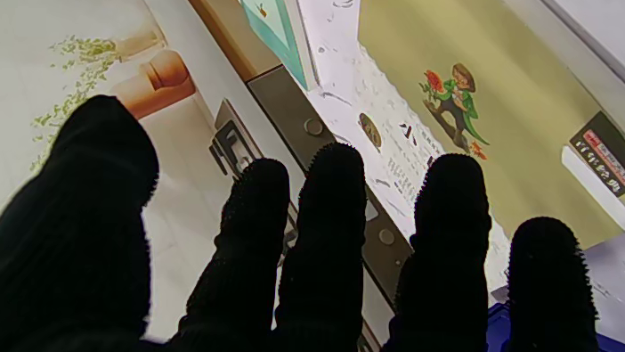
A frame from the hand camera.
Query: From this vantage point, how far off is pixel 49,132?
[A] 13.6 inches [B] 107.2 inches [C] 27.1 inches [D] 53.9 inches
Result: C
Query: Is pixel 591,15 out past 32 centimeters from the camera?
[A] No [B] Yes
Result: A
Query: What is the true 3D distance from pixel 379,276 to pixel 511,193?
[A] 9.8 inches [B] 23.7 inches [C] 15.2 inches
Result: C
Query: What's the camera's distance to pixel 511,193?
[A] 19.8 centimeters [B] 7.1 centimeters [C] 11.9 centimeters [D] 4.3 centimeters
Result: A
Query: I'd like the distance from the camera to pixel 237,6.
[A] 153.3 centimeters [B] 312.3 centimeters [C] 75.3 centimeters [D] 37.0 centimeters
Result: C
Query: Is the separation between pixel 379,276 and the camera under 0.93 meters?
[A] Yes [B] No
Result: A
